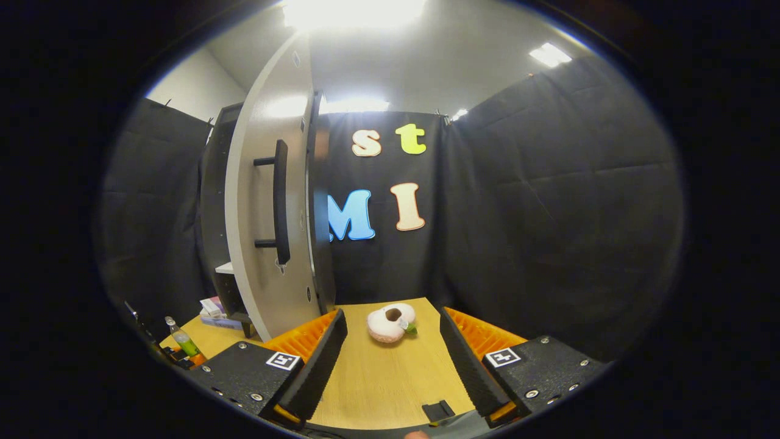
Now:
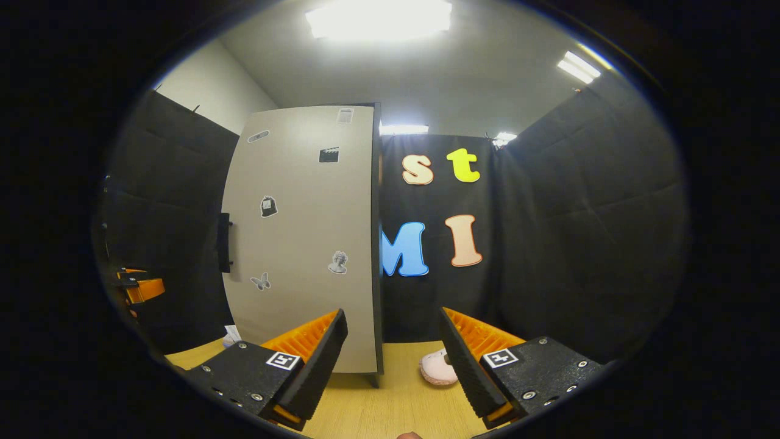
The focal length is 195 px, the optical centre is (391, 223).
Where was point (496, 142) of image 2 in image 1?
[446, 118]
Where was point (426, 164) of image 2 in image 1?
[375, 138]
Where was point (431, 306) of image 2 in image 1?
[378, 268]
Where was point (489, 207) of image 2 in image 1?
[433, 176]
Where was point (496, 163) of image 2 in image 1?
[444, 137]
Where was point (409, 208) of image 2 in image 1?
[356, 178]
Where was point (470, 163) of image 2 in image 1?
[418, 137]
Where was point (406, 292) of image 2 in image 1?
[355, 255]
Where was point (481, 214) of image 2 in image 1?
[425, 183]
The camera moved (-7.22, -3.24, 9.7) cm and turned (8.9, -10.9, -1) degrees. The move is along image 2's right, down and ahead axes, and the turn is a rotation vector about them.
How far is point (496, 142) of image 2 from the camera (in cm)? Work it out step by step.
Same point in image 1: (446, 118)
Lens distortion: too large to triangulate
Estimated depth ≈ 100.6 cm
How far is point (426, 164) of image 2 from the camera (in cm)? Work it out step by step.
Same point in image 1: (375, 138)
Lens distortion: too large to triangulate
Estimated depth ≈ 100.5 cm
